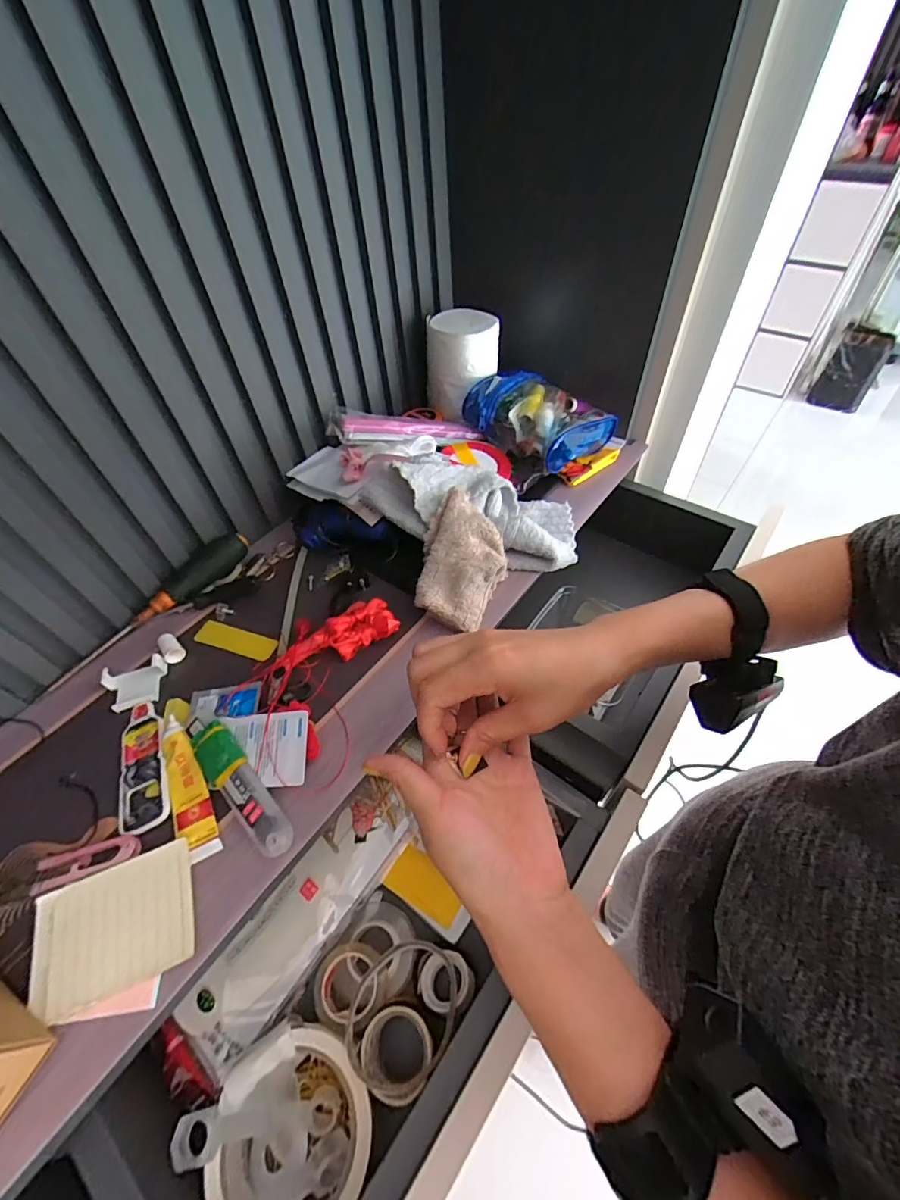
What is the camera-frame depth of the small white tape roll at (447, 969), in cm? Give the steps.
Edges: (445, 949), (445, 1014)
True size across the line of sight ≈ 5.1 cm
Apparent size = 1014 − 949 = 65 px
Focal length ≈ 470 px
Distance = focal length × true size / apparent size = 470 × 5.1 / 65 = 36.9 cm
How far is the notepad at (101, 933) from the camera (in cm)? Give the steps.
Edges: (184, 840), (36, 1017)
True size across the line of sight ≈ 15.2 cm
Apparent size = √((184 − 36)² + (1017 − 840)²) = 231 px
Distance = focal length × true size / apparent size = 470 × 15.2 / 231 = 30.9 cm
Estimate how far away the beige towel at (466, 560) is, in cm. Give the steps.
Edges: (484, 514), (433, 618)
True size across the line of sight ≈ 11.2 cm
Apparent size = √((484 − 433)² + (618 − 514)²) = 116 px
Distance = focal length × true size / apparent size = 470 × 11.2 / 116 = 45.4 cm
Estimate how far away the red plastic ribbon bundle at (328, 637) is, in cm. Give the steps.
Edges: (263, 684), (389, 607)
True size across the line of sight ≈ 13.7 cm
Apparent size = √((389 − 263)² + (684 − 607)²) = 148 px
Distance = focal length × true size / apparent size = 470 × 13.7 / 148 = 43.5 cm
